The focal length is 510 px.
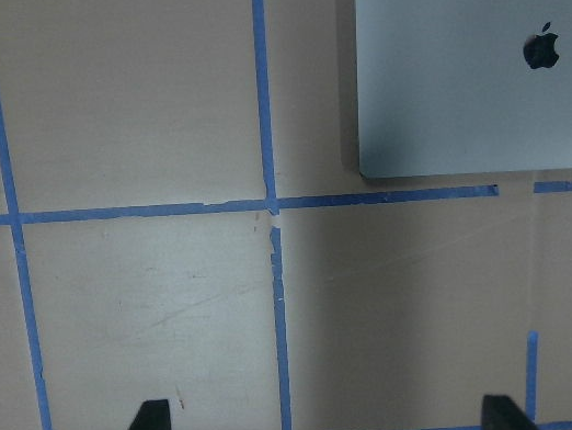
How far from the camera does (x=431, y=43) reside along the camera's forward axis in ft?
1.42

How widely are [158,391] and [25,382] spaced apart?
0.436 feet

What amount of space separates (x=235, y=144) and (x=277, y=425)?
0.28 metres

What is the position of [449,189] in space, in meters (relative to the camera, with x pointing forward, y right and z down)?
(0.465, 0.149, -0.023)

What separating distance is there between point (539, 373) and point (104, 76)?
1.625 ft

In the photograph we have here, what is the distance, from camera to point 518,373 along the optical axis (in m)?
0.49

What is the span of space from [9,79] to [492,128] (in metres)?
0.43

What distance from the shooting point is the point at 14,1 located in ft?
1.45

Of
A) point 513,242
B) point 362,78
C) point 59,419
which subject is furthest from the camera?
point 59,419

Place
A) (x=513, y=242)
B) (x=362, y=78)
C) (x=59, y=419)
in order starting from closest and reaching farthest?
(x=362, y=78), (x=513, y=242), (x=59, y=419)

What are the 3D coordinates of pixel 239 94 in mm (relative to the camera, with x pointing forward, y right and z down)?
(453, -41, -106)

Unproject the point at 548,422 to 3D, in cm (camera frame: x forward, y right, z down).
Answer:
(50.3, 26.2, 20.7)

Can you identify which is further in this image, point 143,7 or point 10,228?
point 10,228

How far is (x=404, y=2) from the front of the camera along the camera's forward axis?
42.9 centimetres

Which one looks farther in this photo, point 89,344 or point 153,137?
point 89,344

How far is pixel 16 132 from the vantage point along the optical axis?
461mm

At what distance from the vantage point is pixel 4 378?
1.646 ft

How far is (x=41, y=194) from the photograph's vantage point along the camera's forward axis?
47.0 centimetres

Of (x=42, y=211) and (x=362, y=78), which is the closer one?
(x=362, y=78)

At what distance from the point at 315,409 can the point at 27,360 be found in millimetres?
289

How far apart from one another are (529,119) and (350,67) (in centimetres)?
16.2

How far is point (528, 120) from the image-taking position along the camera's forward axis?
44.4 centimetres

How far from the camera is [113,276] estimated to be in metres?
0.48
